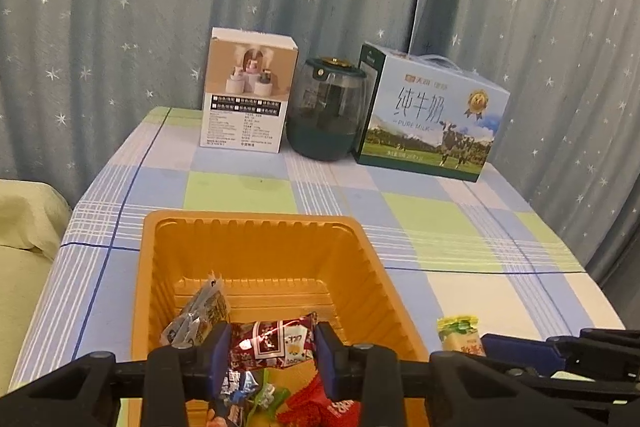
- true width of the dark green jar: 12.3 centimetres
- closer to camera (the dark green jar vs the orange tray): the orange tray
- true distance the dark green jar at (327, 99) to the orange tray at (282, 266): 31.5 centimetres
